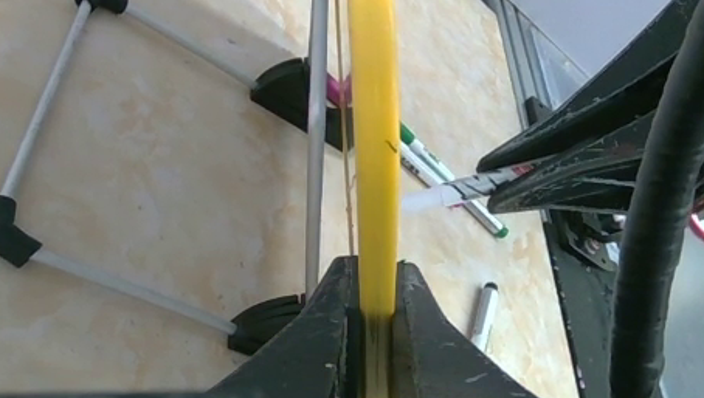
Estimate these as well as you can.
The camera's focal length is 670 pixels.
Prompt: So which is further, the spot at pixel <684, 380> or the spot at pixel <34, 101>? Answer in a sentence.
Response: Ranking the spot at pixel <684, 380> and the spot at pixel <34, 101> by depth, the farther comes out as the spot at pixel <684, 380>.

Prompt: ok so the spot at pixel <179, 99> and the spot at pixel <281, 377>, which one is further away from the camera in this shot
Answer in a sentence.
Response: Given the spot at pixel <179, 99> and the spot at pixel <281, 377>, the farther one from the lens is the spot at pixel <179, 99>.

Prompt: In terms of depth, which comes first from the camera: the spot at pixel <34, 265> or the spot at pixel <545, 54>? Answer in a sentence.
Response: Of the spot at pixel <34, 265> and the spot at pixel <545, 54>, the shallower in depth is the spot at pixel <34, 265>.

